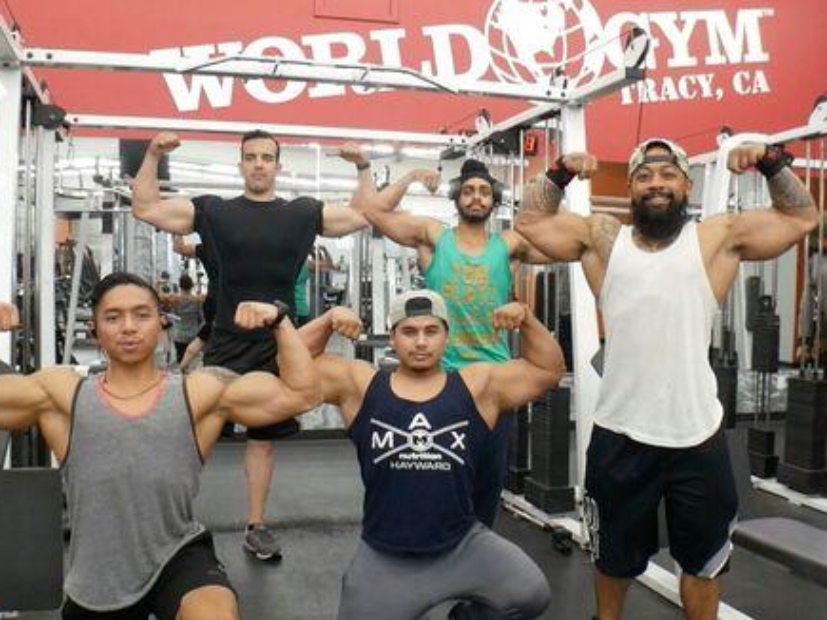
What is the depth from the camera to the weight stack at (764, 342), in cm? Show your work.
Edges: (767, 313), (765, 373)
Actual size parallel to the image plane ≈ 33.3 cm
Size in the image = √((767 − 765)² + (373 − 313)²) = 60 px
Focal length ≈ 870 px
Depth = focal length × actual size ÷ size in the image = 870 × 33.3 ÷ 60 = 482.8 cm
